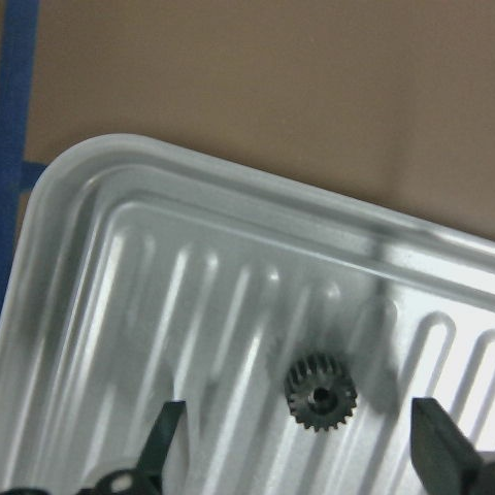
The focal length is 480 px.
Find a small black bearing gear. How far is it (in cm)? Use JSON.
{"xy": [320, 392], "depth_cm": 14.8}
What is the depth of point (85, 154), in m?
0.135
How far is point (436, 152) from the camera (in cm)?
15.0
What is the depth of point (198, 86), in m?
0.145
